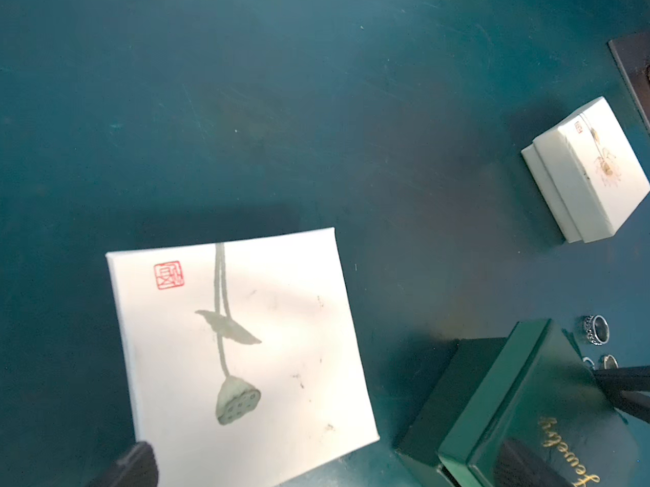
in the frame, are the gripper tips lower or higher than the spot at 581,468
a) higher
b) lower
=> a) higher
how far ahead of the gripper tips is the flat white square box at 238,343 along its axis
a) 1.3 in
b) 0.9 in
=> a) 1.3 in
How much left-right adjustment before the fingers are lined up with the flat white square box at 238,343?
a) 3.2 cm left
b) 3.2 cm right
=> a) 3.2 cm left
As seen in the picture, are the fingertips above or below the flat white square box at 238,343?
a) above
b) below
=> b) below
